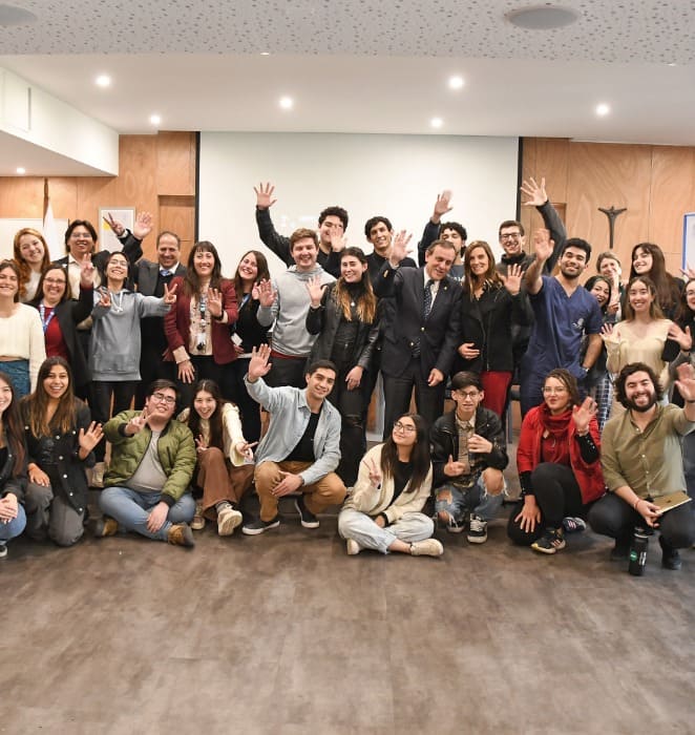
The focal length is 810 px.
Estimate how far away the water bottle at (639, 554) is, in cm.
371.5
